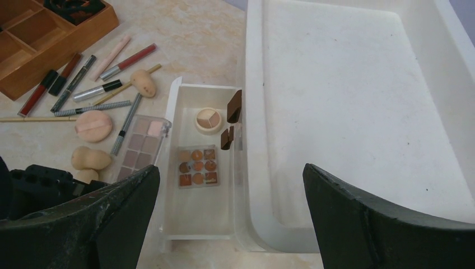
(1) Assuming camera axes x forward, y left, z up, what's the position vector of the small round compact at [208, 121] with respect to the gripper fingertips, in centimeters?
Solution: (29.1, 4.9, 4.6)
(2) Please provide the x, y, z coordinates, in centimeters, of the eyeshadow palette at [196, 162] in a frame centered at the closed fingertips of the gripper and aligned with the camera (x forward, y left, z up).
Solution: (26.2, 6.5, -2.5)
